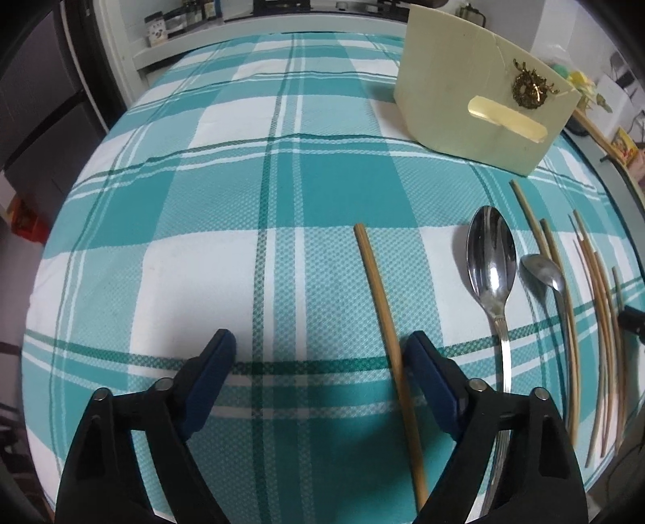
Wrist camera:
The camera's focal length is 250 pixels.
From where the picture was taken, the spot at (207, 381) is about 3.1 in away.
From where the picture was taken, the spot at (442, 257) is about 5.4 in away.
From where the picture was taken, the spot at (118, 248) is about 5.3 in away.
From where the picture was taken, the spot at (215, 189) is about 6.2 in away.
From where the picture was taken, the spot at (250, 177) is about 6.3 in away.
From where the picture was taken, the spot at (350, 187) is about 6.3 in away.
